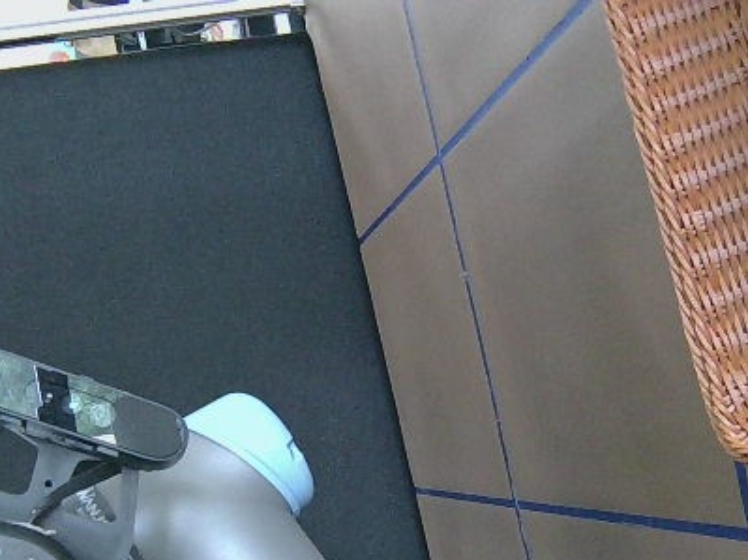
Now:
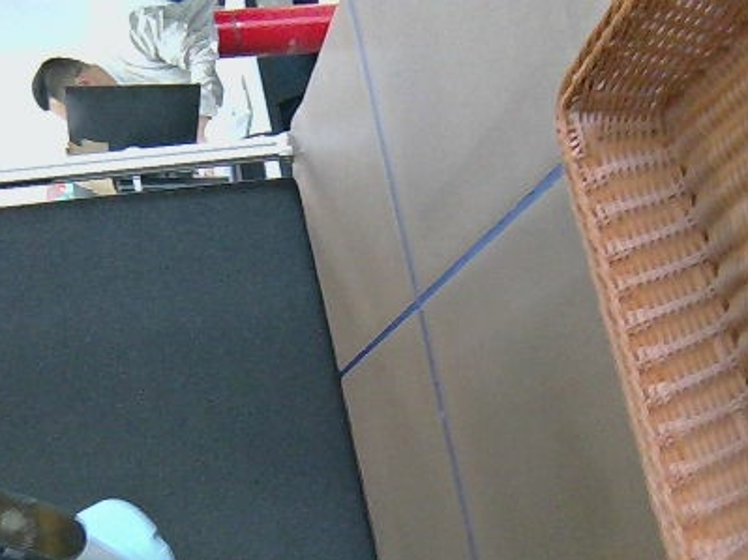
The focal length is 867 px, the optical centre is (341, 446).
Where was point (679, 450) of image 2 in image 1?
[713, 281]
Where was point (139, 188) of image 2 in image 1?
[145, 46]
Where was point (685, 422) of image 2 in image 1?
[721, 252]
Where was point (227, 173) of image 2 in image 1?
[235, 28]
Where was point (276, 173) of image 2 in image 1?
[286, 27]
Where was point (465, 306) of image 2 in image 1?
[490, 154]
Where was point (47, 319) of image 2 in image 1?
[57, 188]
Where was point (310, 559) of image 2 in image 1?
[332, 428]
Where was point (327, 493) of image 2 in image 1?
[348, 362]
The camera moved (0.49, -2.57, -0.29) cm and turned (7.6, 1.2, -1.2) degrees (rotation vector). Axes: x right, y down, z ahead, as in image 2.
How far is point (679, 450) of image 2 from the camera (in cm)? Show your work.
Same point in image 1: (713, 281)
Lens distortion: small
Corrected for the turn = (713, 281) rotated by (-7.6, -1.2, 1.2) degrees = (688, 406)
Parallax in y = 406 - 450 = -44 px
Pixels from centre = 406 - 446 = -40 px
Depth = (focal length · move down - pixels from centre · move ahead) / parallax = (867 · (-2.57) - (-40) · (-0.29)) / (-44) = (-2228.19 - 11.6) / (-44) = -2239.79 / (-44) = 50.9 cm
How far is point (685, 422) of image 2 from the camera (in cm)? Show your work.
Same point in image 1: (721, 252)
Lens distortion: small
Corrected for the turn = (721, 252) rotated by (-7.6, -1.2, 1.2) degrees = (695, 379)
Parallax in y = 379 - 422 = -43 px
Pixels from centre = 379 - 446 = -67 px
Depth = (focal length · move down - pixels from centre · move ahead) / parallax = (867 · (-2.57) - (-67) · (-0.29)) / (-43) = (-2228.19 - 19.43) / (-43) = -2247.62 / (-43) = 52.3 cm
